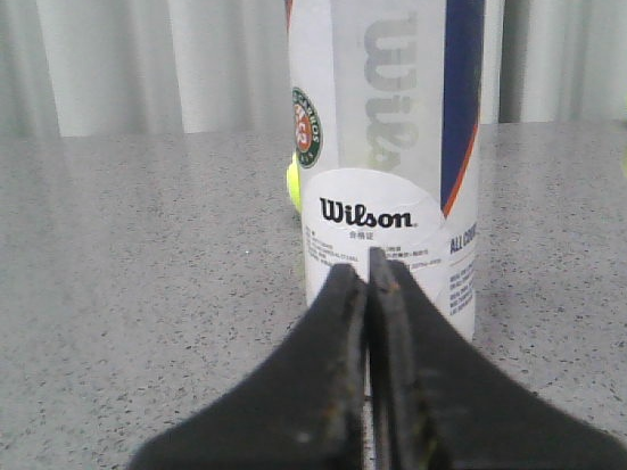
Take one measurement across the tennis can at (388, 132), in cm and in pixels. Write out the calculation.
Actual size ≈ 6.8 cm
Opposite edges: (295, 132), (477, 132)
Apparent size = 477 - 295 = 182 px
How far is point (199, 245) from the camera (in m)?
0.380
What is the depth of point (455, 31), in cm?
18.6
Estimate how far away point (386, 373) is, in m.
0.087
